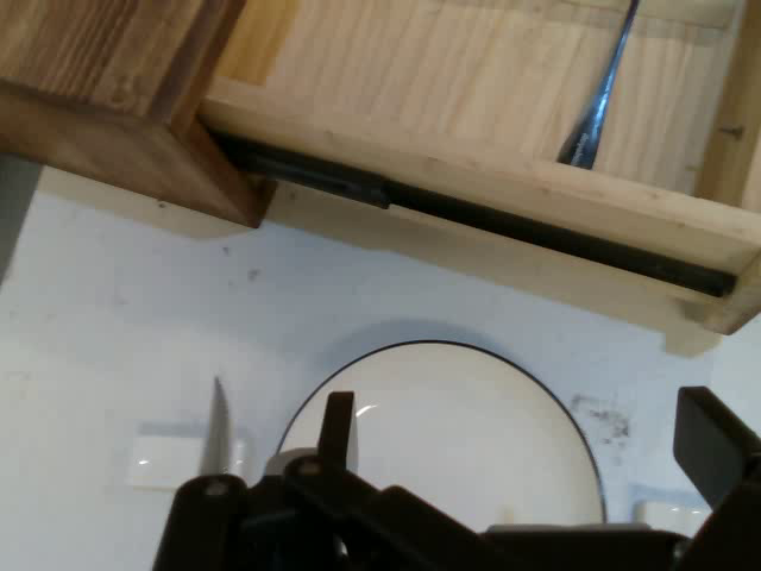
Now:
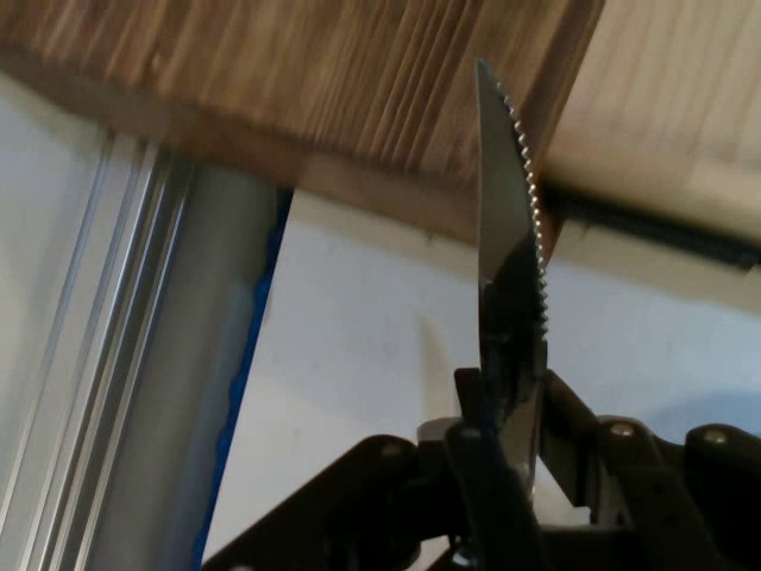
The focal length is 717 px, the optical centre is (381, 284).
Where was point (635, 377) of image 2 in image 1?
[324, 315]
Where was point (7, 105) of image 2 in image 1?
out of view
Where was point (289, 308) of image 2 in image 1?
[30, 272]
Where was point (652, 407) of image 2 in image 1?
[336, 338]
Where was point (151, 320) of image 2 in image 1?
out of view
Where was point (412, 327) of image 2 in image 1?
[140, 283]
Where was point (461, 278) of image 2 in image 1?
[187, 239]
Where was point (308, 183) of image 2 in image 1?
[44, 151]
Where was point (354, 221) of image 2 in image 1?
[96, 192]
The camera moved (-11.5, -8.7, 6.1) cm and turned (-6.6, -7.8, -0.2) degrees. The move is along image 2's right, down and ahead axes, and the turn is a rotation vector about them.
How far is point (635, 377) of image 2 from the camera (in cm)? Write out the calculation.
In image 1: (324, 315)
Lens distortion: small
With the camera's turn undone = (324, 315) rotated by (6.6, 7.8, 0.2) degrees = (422, 232)
Disparity in x = 422 - 635 = -213 px
Pixels from centre = 422 - 381 = 41 px
Depth = (focal length * move right - pixels from centre * move ahead) / disparity = (717 * (-11.5) - 41 * 6.1) / (-213) = (-8245.5 - 250.1) / (-213) = -8495.6 / (-213) = 39.9 cm
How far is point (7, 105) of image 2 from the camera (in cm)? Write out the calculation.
In image 1: out of view, so can't triangulate
Depth by eye ~ 56.7 cm
